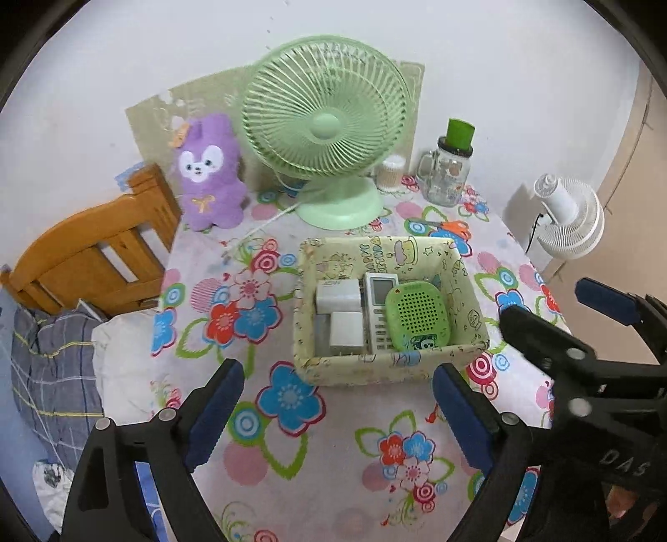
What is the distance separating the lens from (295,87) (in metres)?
0.210

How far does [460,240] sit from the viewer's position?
0.440m

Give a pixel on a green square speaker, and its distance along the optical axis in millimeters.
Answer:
(417, 314), 286 millimeters

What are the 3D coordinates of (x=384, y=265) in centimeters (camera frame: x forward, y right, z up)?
(33.7, 6.4, 3.4)

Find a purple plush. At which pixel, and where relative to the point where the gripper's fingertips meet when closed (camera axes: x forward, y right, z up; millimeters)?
(209,176), offset (247, -224, 238)

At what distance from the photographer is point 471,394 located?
0.083 metres

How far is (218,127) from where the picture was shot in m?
0.354

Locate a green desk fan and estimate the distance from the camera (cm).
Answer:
(327,121), 24.3 cm

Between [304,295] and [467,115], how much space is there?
580mm

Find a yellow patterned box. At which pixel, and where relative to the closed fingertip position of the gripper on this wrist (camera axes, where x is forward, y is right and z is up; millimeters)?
[306,362], offset (86, -26, -27)

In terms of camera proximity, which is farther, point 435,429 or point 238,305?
point 238,305

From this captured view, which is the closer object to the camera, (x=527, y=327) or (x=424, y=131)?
(x=527, y=327)

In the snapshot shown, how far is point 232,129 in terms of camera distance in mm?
378

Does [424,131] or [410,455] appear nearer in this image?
[410,455]

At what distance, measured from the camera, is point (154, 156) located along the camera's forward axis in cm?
37.6

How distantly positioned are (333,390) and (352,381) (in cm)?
4.2

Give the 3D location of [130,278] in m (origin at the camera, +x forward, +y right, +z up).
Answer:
(0.602, -0.639, 0.040)

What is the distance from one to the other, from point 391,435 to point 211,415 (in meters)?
0.254

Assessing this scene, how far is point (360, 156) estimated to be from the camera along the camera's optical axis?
11.85 inches

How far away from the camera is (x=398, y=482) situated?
232 millimetres

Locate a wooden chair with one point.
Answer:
[101,250]

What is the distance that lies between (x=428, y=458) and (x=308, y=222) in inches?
16.72

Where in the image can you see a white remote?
(381, 312)
